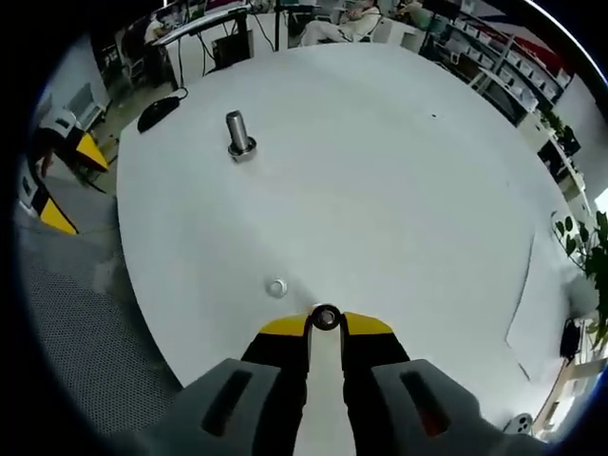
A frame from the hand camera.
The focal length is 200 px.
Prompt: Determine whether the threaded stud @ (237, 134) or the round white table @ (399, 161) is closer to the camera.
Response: The threaded stud

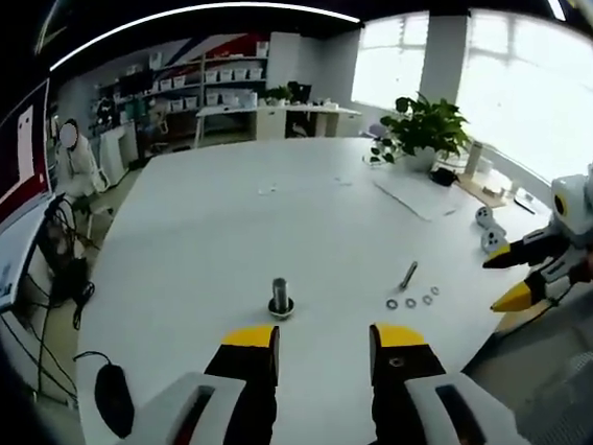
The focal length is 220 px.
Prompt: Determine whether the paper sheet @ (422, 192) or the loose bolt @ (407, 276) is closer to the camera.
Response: The loose bolt

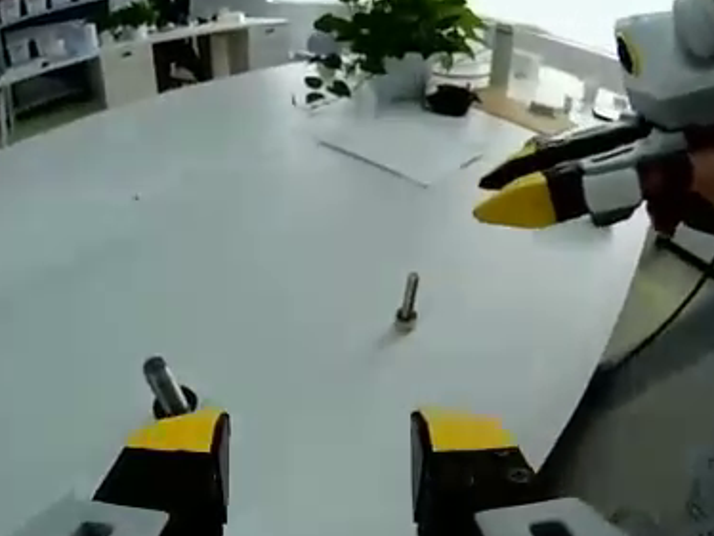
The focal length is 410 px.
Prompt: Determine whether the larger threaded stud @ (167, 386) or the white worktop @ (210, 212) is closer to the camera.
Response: The larger threaded stud

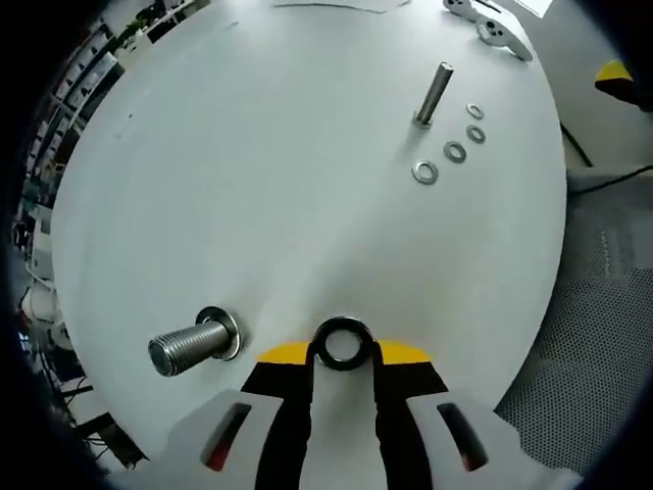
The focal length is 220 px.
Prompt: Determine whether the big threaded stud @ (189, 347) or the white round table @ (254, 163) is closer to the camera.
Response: The big threaded stud

